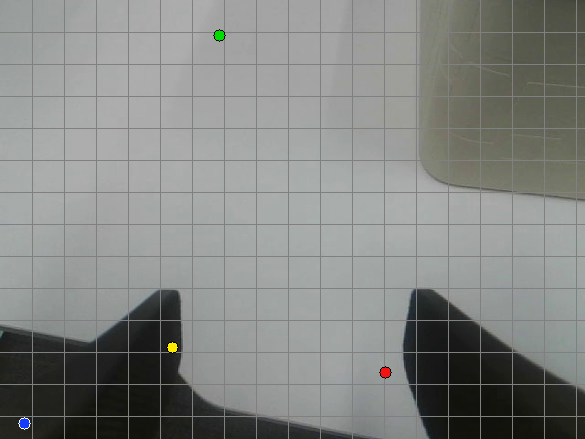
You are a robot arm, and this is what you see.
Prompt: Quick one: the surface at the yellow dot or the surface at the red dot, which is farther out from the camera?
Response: My answer is the surface at the red dot.

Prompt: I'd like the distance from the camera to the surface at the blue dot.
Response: The depth is 6.3 cm.

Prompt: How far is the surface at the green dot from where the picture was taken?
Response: Somewhere near 50.4 cm.

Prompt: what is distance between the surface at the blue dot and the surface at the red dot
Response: Close to 28.3 cm.

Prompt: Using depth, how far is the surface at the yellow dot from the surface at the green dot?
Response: Roughly 45.3 cm in a straight line.

